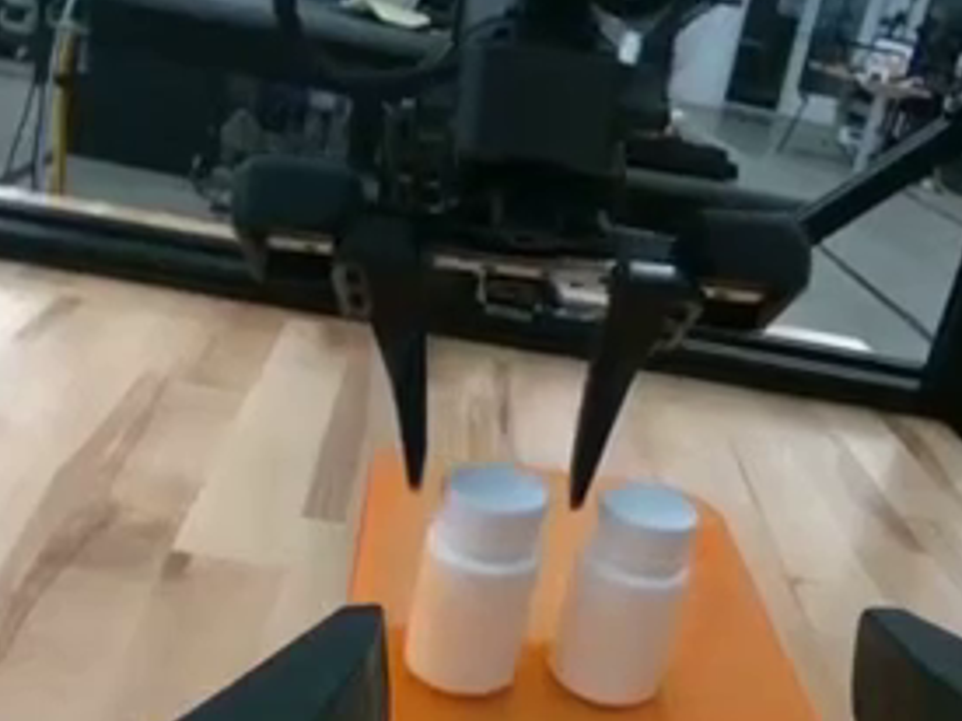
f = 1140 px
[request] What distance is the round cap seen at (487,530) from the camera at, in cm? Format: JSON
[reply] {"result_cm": 36.9}
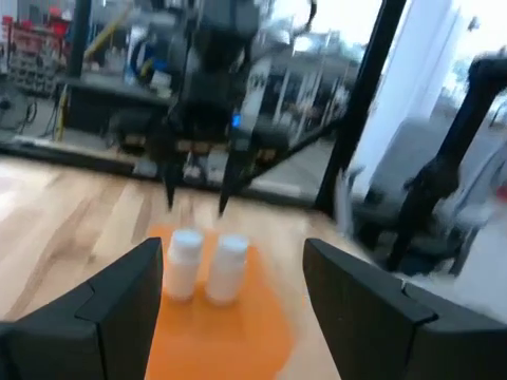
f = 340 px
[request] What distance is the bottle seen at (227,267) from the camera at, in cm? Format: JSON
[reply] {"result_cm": 39.5}
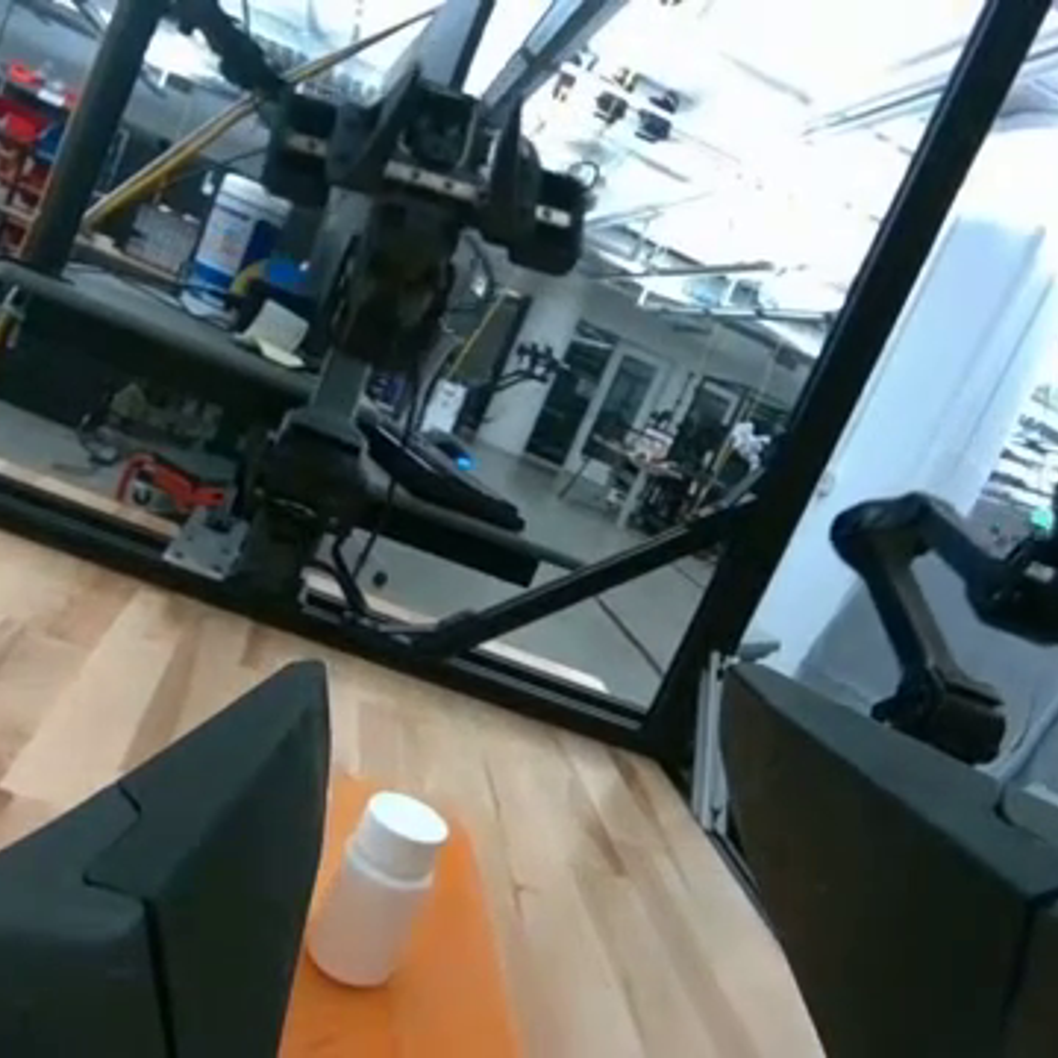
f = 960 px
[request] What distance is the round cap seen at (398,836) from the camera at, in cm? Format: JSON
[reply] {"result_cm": 39.1}
